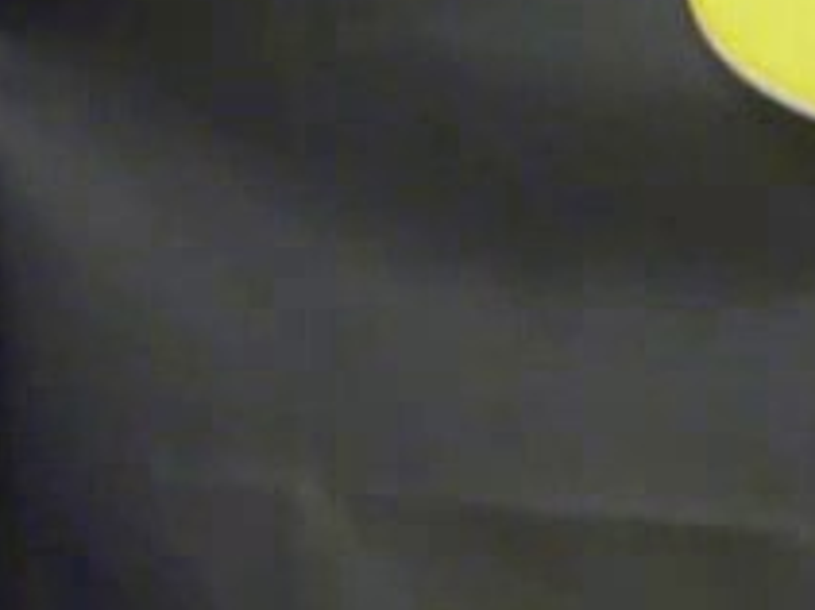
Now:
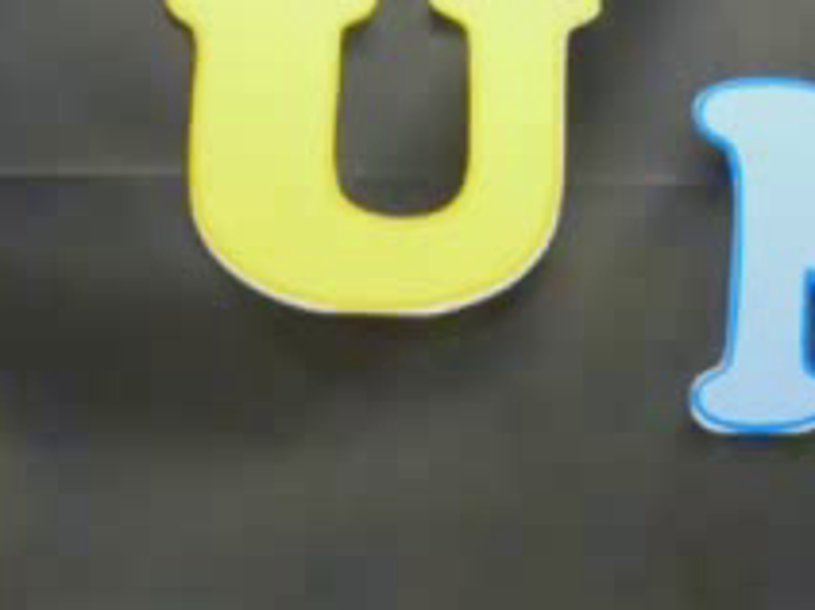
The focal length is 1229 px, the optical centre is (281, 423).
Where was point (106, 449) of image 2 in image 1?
[580, 295]
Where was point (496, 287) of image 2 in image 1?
out of view
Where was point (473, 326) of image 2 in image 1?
out of view
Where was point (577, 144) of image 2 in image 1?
out of view
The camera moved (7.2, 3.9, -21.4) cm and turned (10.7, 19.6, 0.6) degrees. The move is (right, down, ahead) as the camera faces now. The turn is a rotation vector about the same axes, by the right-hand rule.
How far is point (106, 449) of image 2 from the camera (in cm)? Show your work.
In image 1: (580, 295)
Lens distortion: too large to triangulate
Estimated depth ≈ 100.6 cm
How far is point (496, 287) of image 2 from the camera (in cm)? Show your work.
In image 1: out of view, so can't triangulate
Estimated depth ≈ 97.3 cm
